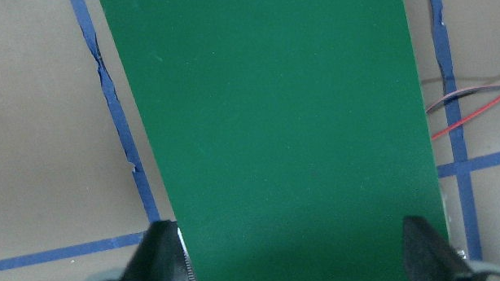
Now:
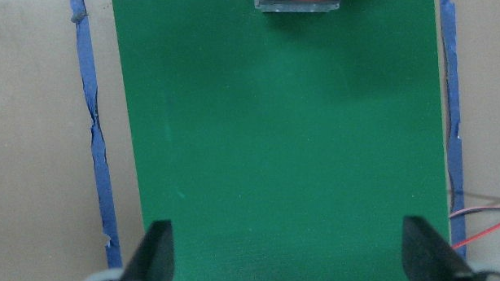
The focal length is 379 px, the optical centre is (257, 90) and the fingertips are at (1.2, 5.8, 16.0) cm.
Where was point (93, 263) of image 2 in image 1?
[125, 188]
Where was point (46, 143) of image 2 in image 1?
[62, 90]
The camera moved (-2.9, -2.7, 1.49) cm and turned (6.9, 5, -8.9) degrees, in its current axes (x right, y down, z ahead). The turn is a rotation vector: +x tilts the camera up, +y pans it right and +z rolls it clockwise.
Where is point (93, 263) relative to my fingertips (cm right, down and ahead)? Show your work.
In image 1: (125, 188)
Lens distortion: small
Without the rotation = (125, 188) rotated by (-6.9, -5, 8.9) degrees = (62, 217)
Shift in y = 217 - 263 = -46 px
Pixels from centre = 217 - 90 = 127 px
Depth = (focal length · move down - pixels from centre · move ahead) / shift = (379 · (-2.7) - 127 · 1.49) / (-46) = (-1023.3 - 189.23) / (-46) = -1212.53 / (-46) = 26.4 cm
Right of the camera = (x - centre x) · depth / focal length = (93 - 257) · 26.4 / 379 = -11.4 cm
Down from the camera = (y - centre y) · depth / focal length = (263 - 90) · 26.4 / 379 = 12.1 cm
Offset = (right, down, depth) - fingertips = (-11.4, 12.1, 26.4) - (1.2, 5.8, 16.0) = (-12.6, 6.3, 10.4) cm
Would closing now pinch that exact spot? no
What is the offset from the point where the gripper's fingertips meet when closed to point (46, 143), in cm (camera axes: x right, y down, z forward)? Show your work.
In image 1: (62, 90)
Lens distortion: small
Without the rotation = (62, 90) rotated by (-6.9, -5, 8.9) degrees = (17, 102)
Shift in y = 102 - 143 = -41 px
Pixels from centre = 102 - 90 = 12 px
Depth = (focal length · move down - pixels from centre · move ahead) / shift = (379 · (-2.7) - 12 · 1.49) / (-41) = (-1023.3 - 17.88) / (-41) = -1041.18 / (-41) = 25.4 cm
Right of the camera = (x - centre x) · depth / focal length = (46 - 257) · 25.4 / 379 = -14.1 cm
Down from the camera = (y - centre y) · depth / focal length = (143 - 90) · 25.4 / 379 = 3.6 cm
Offset = (right, down, depth) - fingertips = (-14.1, 3.6, 25.4) - (1.2, 5.8, 16.0) = (-15.3, -2.2, 9.4) cm
Would closing now pinch that exact spot? no
